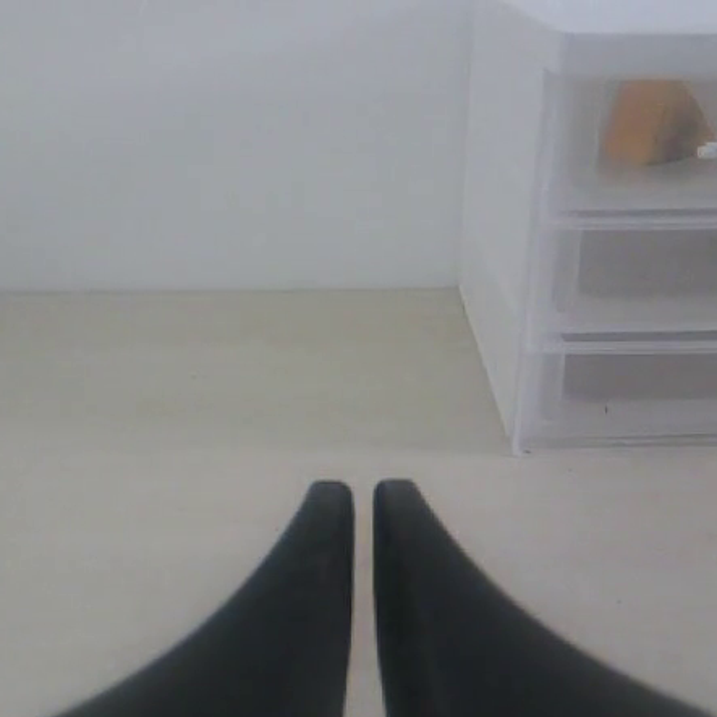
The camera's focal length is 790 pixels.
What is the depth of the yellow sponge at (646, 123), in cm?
39.5
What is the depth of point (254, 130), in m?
0.647
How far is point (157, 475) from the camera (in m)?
0.472
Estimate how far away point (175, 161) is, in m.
0.659
